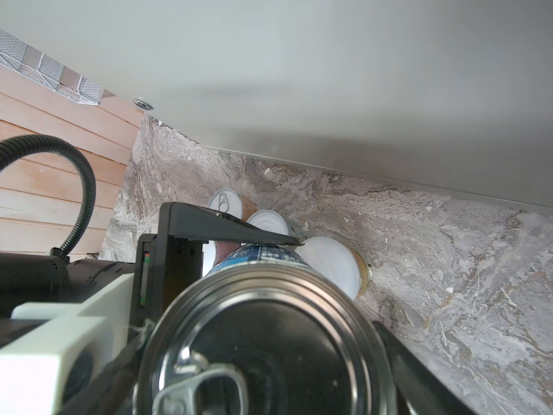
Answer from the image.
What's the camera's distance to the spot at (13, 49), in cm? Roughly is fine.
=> 38 cm
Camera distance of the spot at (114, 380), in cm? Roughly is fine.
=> 6 cm
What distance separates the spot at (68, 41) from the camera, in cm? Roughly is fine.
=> 20 cm
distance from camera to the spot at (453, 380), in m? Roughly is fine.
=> 0.26 m
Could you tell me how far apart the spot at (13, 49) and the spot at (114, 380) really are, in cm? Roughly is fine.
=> 63 cm
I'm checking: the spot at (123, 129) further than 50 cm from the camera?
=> yes
